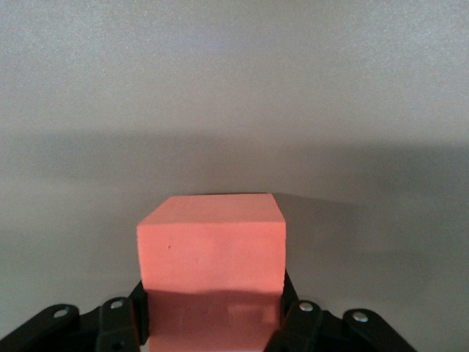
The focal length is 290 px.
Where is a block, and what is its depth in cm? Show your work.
Position in the image: (212, 249)
Edges: (141, 274), (284, 271)
Size in pixels = sqrt((284 - 141)^2 + (274 - 271)^2) = 143 px
Actual size ≈ 6.0 cm
Distance from the camera = focal length * actual size / size in pixels = 290 * 6.0 / 143 = 12.2 cm
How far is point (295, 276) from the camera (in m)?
0.190
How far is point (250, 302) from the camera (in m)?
0.120
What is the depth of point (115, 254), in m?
0.196
